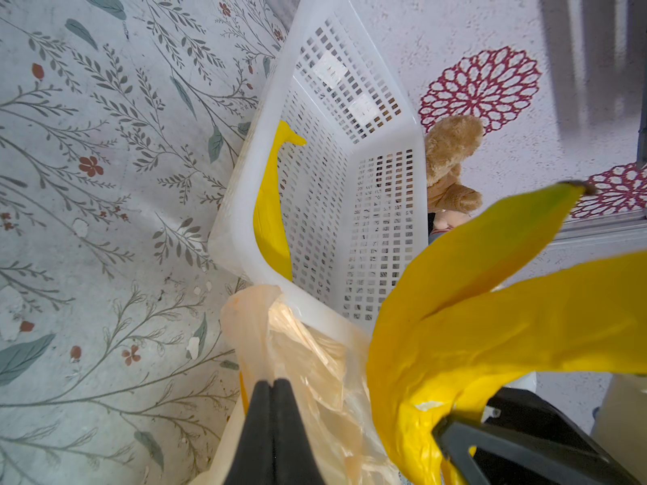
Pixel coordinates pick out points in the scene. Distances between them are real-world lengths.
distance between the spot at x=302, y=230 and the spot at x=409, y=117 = 238 mm.
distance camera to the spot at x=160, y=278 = 188 mm.
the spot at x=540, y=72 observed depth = 474 mm.
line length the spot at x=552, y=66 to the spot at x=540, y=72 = 13 mm.
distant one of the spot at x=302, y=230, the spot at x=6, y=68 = The spot at x=302, y=230.
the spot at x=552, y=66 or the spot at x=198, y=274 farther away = The spot at x=552, y=66.
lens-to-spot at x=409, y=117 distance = 419 mm.
